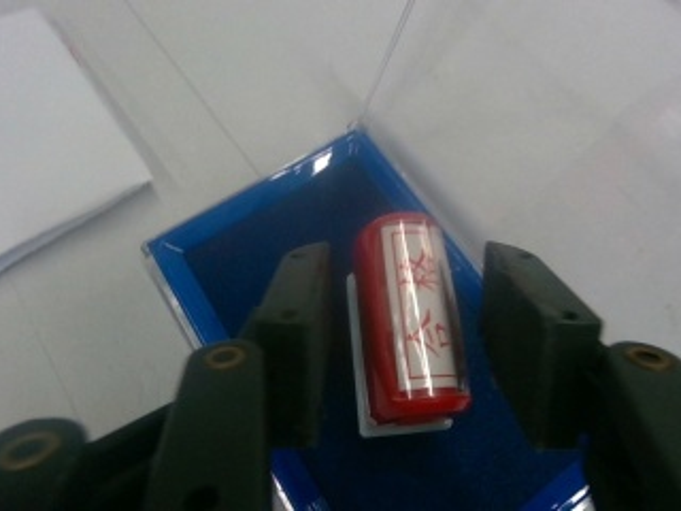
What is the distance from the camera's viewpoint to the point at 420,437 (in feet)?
0.419

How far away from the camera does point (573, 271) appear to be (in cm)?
16.1

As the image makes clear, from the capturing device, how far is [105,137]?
175 mm

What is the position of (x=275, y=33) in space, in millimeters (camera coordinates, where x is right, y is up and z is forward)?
(-29, 99, 207)

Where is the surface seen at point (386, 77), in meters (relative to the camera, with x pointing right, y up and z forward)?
(0.020, 0.076, 0.196)

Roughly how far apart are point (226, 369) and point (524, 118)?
167 millimetres

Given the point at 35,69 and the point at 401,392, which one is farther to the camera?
the point at 35,69

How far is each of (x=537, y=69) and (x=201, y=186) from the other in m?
0.150

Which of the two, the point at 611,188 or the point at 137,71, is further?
the point at 137,71

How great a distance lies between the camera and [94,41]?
8.13 inches

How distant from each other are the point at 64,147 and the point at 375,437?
149 millimetres

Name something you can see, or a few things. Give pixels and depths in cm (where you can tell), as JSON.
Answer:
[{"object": "red stamp", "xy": [411, 316]}, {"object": "blue box", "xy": [235, 250], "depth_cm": 15.0}]

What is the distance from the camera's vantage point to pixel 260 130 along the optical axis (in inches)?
7.33

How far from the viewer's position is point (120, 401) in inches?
5.81

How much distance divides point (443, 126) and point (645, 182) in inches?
3.23

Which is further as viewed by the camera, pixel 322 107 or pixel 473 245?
pixel 322 107

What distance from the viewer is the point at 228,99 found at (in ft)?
0.632

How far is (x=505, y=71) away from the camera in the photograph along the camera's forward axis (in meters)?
0.196
